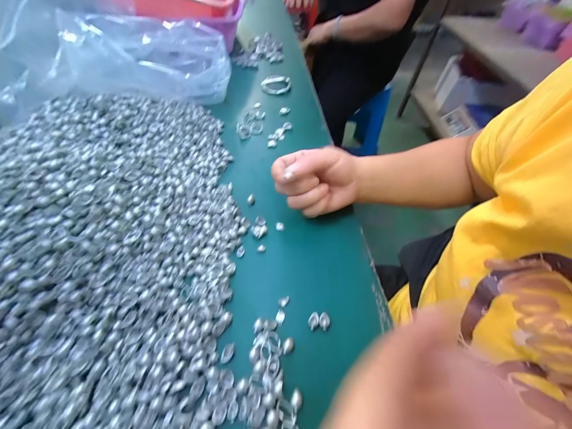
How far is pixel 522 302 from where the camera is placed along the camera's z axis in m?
0.163

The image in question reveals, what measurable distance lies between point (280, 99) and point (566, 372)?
49.1 cm

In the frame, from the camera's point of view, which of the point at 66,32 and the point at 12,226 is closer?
the point at 12,226

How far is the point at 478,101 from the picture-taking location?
46.05 inches

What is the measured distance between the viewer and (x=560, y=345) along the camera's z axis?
0.135 metres

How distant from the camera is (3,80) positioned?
1.052 feet

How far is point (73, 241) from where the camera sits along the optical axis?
24.0 centimetres

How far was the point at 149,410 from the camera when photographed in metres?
0.188

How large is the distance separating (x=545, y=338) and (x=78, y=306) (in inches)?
13.92

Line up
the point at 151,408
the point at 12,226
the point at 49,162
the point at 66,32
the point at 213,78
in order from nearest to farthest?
the point at 151,408 → the point at 12,226 → the point at 49,162 → the point at 66,32 → the point at 213,78

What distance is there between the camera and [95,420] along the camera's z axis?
0.185 m

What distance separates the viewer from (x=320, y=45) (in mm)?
784

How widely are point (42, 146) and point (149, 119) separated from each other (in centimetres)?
13.0

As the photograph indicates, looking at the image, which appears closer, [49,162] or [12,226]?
[12,226]

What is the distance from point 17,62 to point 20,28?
2.51 inches

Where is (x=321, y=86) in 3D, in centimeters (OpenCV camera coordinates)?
(13.5, -48.9, 94.1)

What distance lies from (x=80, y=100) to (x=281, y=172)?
315mm

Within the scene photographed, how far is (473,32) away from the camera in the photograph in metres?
1.217

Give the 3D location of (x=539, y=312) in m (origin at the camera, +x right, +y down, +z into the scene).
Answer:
(0.158, 0.061, 0.152)

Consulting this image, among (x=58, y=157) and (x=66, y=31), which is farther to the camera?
(x=66, y=31)

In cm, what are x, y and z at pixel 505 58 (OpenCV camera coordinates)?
(98.8, -70.1, 110.6)

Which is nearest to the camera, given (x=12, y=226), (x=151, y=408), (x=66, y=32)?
(x=151, y=408)

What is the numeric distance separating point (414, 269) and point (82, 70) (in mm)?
552
